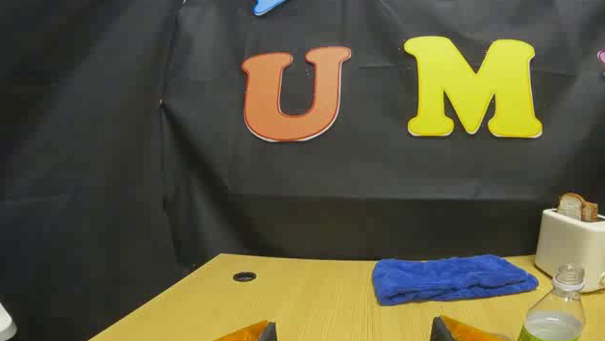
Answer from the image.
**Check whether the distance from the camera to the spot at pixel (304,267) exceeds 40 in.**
No

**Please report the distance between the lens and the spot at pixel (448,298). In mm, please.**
I'd estimate 462 mm.

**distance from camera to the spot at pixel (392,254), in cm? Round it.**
The depth is 70 cm.

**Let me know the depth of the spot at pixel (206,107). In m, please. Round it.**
0.84 m from the camera.

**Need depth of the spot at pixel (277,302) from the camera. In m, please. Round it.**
Roughly 0.52 m from the viewpoint.

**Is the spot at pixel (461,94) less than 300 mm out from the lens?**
No

